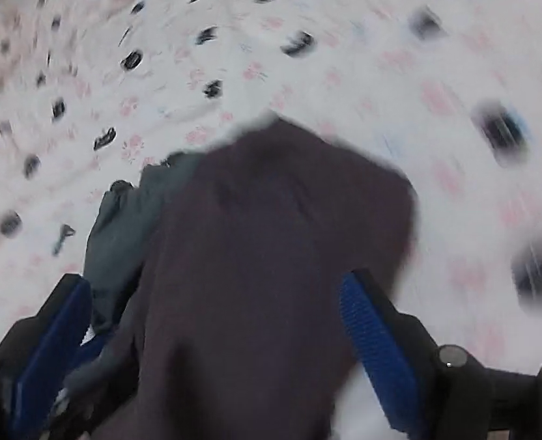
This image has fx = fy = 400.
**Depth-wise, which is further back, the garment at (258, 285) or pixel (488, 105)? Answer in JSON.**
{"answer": "pixel (488, 105)"}

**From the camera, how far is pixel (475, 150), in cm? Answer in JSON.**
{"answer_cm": 20.3}

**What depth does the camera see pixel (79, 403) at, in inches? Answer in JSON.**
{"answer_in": 6.7}

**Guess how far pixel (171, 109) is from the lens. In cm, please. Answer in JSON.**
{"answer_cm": 36.4}

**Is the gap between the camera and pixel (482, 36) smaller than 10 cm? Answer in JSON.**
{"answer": false}

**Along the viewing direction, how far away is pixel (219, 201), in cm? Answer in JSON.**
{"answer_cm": 18.5}

